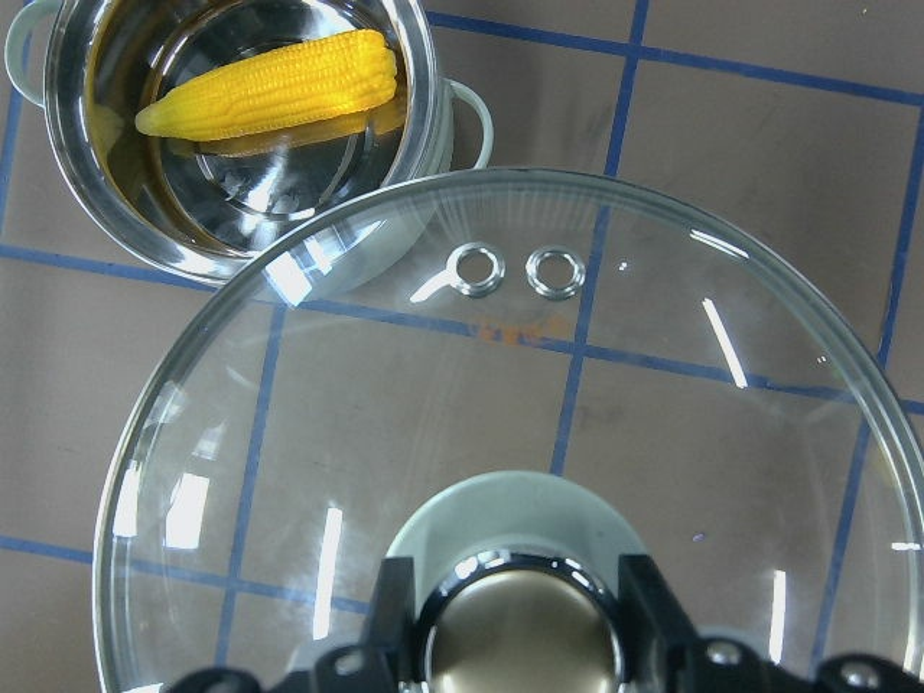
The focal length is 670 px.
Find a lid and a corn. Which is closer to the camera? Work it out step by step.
Lid: at (617, 345), depth ≈ 49.0 cm
Corn: at (335, 75), depth ≈ 43.1 cm
Depths: 43.1 < 49.0
Closer to the camera: corn
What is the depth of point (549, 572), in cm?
13.6
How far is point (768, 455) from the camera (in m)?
0.465
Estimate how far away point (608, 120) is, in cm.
52.0
